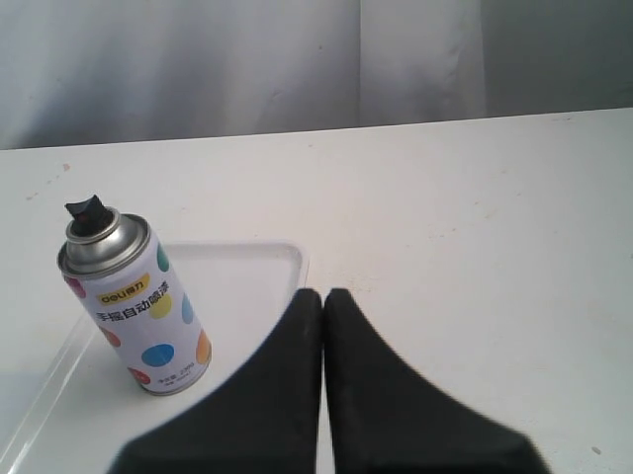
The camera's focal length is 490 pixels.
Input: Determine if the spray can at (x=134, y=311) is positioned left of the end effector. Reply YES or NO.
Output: YES.
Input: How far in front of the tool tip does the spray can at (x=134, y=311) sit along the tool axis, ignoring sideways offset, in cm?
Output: Around 17.2 centimeters to go.
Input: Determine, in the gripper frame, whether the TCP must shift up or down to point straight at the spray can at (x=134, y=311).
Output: Go down.
